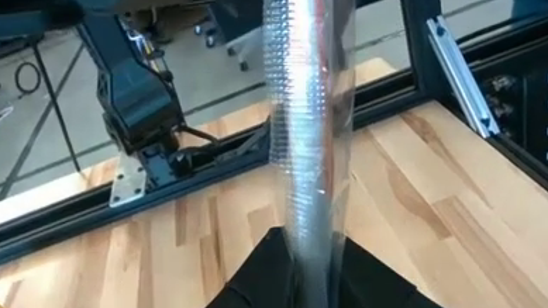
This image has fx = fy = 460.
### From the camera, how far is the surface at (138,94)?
50.8 cm.

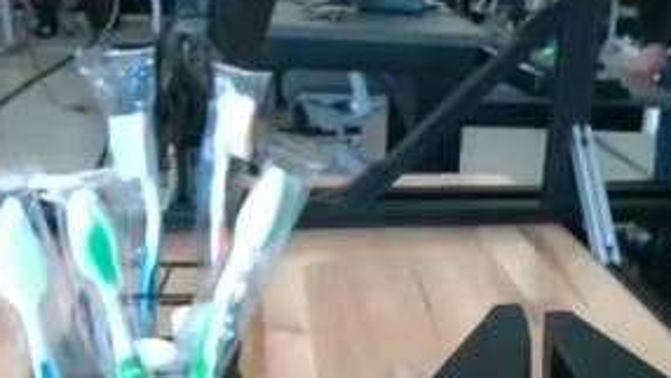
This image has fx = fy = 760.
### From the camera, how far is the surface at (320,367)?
47.0 cm.

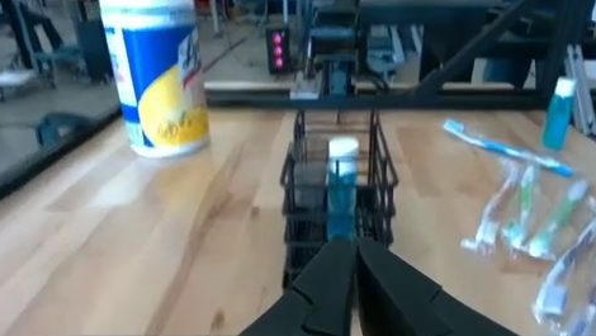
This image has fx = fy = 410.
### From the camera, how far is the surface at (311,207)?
31.9 cm.

